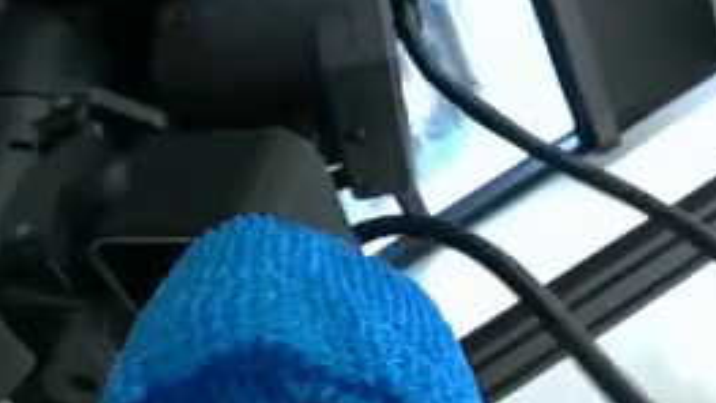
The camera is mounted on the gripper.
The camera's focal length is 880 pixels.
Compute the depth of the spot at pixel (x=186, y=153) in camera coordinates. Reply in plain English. The spot at pixel (x=186, y=153) sits 7.9 inches from the camera.
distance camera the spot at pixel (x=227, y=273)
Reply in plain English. The picture puts the spot at pixel (x=227, y=273) at a depth of 4.1 inches.
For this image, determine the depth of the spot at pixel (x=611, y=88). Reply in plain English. The camera is separated from the spot at pixel (x=611, y=88) by 108.5 inches.
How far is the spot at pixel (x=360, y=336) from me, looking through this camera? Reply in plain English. The scene depth at the spot at pixel (x=360, y=336) is 3.6 inches.
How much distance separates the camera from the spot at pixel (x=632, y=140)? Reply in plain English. Seen from the camera, the spot at pixel (x=632, y=140) lies at a depth of 108.9 inches.
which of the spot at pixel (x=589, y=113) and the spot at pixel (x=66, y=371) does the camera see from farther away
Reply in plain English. Of the spot at pixel (x=589, y=113) and the spot at pixel (x=66, y=371), the more remote from the camera is the spot at pixel (x=589, y=113).
